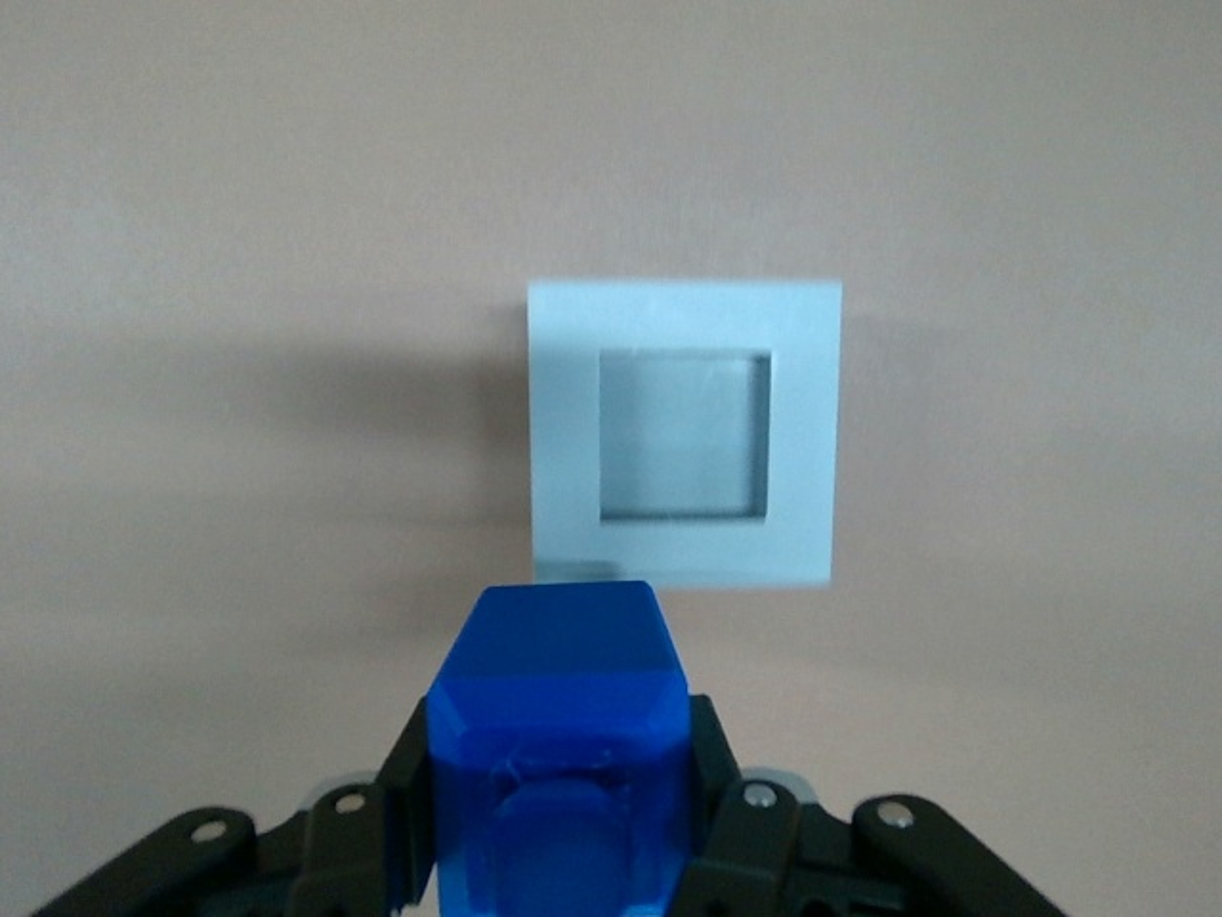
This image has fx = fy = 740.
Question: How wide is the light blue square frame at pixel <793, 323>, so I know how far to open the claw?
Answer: 9.0 centimetres.

